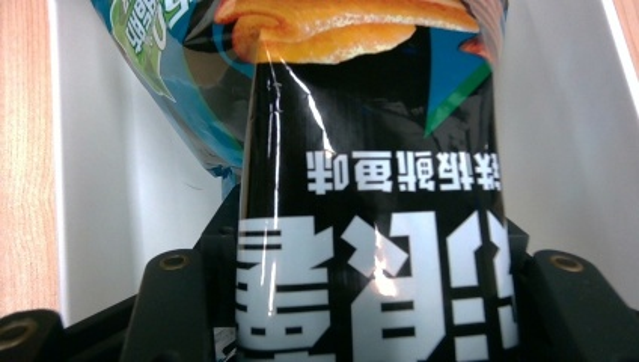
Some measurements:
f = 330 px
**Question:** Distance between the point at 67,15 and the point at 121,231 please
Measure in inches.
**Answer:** ~3.7 in

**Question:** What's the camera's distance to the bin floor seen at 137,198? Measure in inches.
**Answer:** ~6.0 in

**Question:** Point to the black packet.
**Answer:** 377,122

